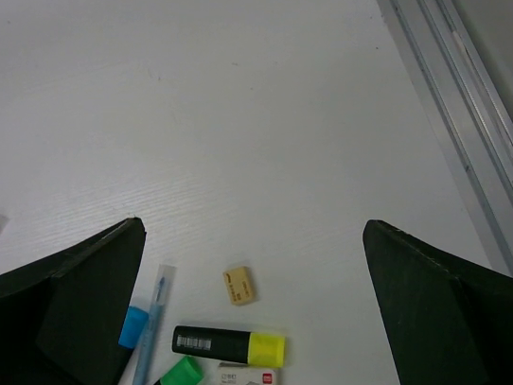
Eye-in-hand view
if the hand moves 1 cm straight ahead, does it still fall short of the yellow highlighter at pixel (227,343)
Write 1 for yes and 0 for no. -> 1
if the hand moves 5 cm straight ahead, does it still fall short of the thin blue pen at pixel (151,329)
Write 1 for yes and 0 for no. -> 0
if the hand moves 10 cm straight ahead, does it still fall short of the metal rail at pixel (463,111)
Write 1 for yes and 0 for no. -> 1
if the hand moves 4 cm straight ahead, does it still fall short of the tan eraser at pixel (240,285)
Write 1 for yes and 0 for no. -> 1
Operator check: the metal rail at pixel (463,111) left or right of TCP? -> right
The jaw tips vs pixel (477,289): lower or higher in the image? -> higher
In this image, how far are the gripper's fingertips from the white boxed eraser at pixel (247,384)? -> approx. 24.3 cm
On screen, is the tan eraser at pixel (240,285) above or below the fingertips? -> below
